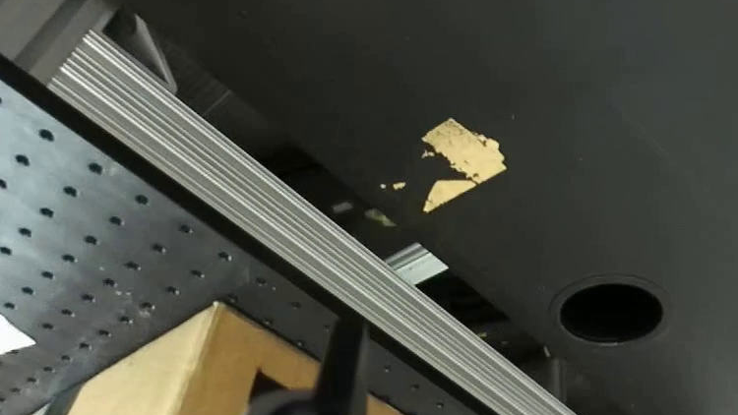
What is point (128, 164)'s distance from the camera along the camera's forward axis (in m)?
0.362

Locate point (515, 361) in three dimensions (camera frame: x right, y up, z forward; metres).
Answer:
(0.123, -0.130, 0.594)

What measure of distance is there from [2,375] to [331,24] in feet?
1.169

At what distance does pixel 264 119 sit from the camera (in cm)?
43.4

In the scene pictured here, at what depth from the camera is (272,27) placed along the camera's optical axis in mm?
387

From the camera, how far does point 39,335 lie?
0.484 meters

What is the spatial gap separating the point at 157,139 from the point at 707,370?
1.502 feet

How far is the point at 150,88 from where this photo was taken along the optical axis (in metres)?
0.395

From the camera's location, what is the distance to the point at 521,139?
0.424 m

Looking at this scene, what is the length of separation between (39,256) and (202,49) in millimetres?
150

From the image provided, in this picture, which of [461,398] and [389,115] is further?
[461,398]

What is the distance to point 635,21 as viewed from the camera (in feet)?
1.185

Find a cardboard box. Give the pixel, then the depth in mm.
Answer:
[170,371], 406 mm

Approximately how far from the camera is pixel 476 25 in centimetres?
37.4

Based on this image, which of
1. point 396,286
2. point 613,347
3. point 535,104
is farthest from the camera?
point 613,347

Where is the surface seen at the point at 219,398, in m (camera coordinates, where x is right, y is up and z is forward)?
(-0.080, -0.103, 0.388)

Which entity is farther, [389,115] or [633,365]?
[633,365]

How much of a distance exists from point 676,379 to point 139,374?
420mm
